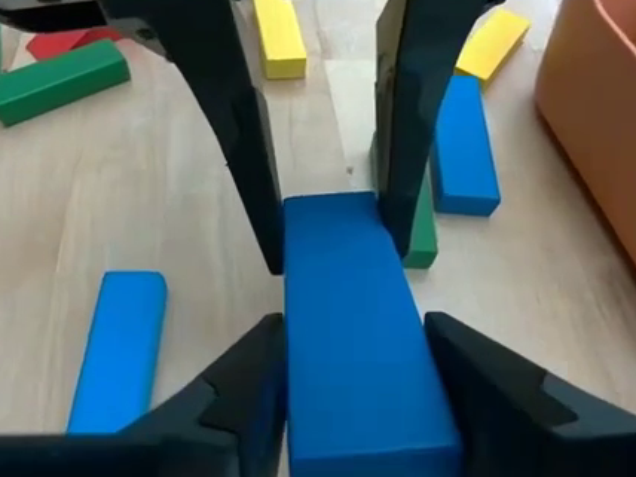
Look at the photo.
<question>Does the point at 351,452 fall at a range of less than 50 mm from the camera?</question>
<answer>No.</answer>
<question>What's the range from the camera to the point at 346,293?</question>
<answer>Maybe 109 mm.</answer>
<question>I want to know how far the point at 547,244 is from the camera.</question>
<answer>Close to 238 mm.</answer>
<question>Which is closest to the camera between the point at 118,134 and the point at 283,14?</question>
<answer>It's the point at 118,134.</answer>
